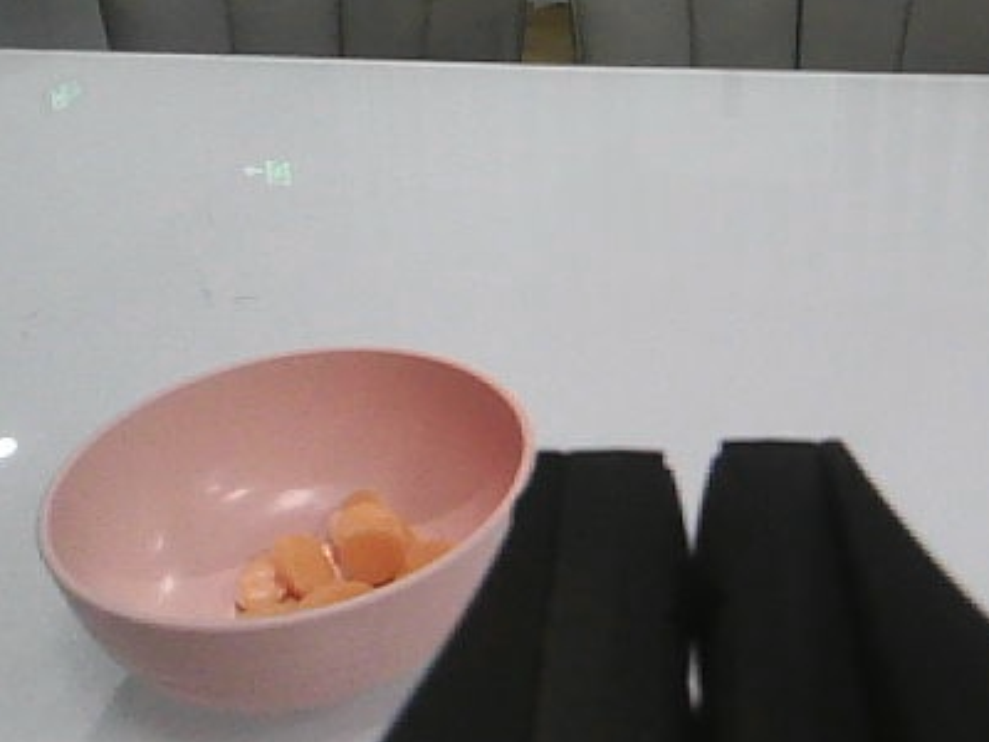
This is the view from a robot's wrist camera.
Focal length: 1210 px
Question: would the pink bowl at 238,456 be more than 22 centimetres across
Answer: No

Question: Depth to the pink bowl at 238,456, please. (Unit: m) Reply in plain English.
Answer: The z-distance from the camera to the pink bowl at 238,456 is 0.397 metres.

